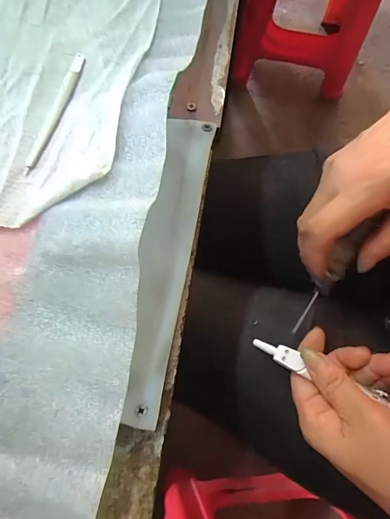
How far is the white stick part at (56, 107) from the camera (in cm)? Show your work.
Opposite edges: (82, 54), (26, 175)
True size ≈ 9.7 cm
Size in pixels = √((82 − 26)² + (175 − 54)²) = 133 px
Focal length ≈ 340 px
Distance = focal length × true size / size in pixels = 340 × 9.7 / 133 = 24.8 cm
